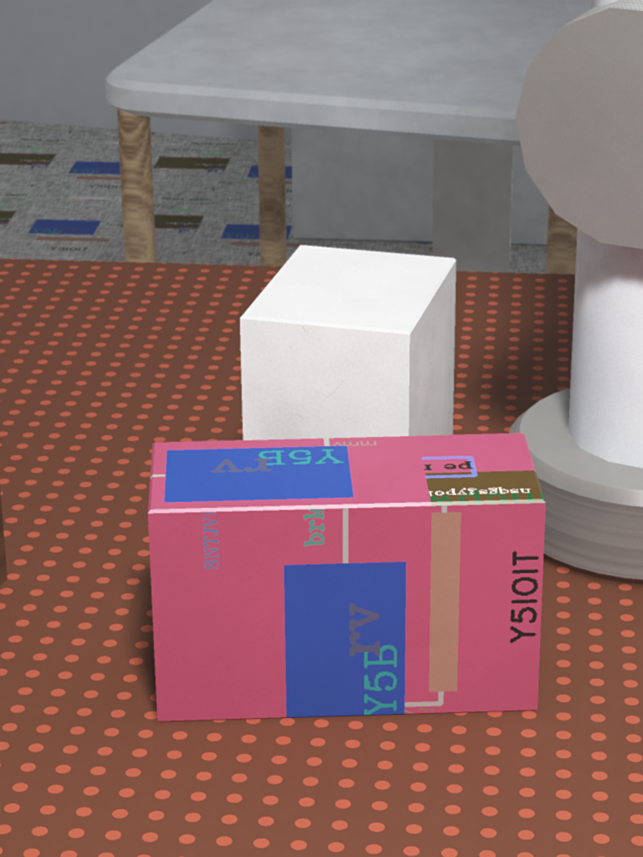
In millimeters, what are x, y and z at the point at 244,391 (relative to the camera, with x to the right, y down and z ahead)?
(-25, -12, 710)

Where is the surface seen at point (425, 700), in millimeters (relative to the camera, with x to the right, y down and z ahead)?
(31, 82, 649)

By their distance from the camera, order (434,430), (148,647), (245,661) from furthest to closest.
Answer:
(434,430) > (148,647) > (245,661)

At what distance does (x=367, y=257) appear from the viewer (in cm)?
74.8

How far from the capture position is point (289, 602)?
633 mm

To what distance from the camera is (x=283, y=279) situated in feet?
2.391

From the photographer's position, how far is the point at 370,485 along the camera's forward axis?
632mm

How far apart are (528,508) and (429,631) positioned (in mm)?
49

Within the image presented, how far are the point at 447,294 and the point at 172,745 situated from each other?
193mm

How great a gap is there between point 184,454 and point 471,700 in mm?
114

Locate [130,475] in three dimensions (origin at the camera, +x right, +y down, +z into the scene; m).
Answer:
(-0.071, 0.018, 0.804)

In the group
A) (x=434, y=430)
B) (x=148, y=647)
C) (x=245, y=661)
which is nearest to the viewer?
(x=245, y=661)

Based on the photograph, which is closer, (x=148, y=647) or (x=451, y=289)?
(x=148, y=647)

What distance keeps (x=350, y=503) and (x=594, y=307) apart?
0.139 metres

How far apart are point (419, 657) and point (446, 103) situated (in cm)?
117.8

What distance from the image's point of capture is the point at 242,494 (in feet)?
2.059

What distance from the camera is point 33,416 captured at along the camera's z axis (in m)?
0.853

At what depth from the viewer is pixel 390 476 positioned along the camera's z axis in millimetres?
637

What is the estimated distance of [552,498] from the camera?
725 millimetres

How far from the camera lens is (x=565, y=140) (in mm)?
679

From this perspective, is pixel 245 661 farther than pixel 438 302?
No

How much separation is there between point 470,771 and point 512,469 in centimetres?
9.0

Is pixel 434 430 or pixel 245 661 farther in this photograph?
pixel 434 430
